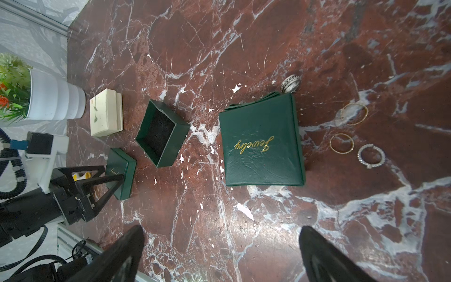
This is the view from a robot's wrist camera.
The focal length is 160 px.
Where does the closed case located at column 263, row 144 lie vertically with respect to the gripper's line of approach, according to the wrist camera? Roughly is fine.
up by 1 cm

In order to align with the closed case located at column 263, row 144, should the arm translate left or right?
right

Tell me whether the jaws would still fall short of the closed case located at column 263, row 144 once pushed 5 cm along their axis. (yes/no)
yes

